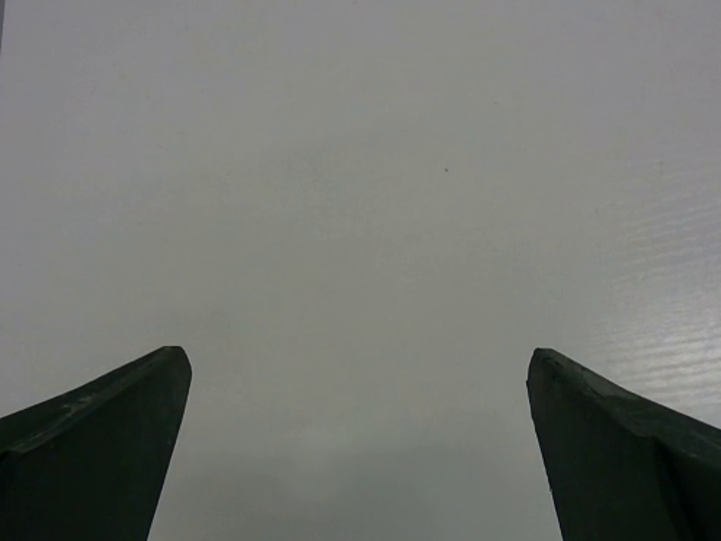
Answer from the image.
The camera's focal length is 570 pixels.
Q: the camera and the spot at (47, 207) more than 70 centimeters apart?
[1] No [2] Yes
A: [1] No
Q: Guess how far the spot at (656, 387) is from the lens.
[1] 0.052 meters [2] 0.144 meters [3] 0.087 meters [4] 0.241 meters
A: [4] 0.241 meters
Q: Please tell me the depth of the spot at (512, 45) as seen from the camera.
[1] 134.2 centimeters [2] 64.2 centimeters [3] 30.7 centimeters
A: [3] 30.7 centimeters
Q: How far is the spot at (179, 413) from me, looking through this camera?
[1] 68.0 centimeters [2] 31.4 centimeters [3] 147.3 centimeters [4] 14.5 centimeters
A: [4] 14.5 centimeters
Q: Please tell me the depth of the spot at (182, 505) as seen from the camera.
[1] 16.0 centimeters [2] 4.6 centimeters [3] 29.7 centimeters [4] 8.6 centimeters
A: [3] 29.7 centimeters
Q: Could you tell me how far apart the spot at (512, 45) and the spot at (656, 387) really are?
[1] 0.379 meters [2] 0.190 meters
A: [2] 0.190 meters
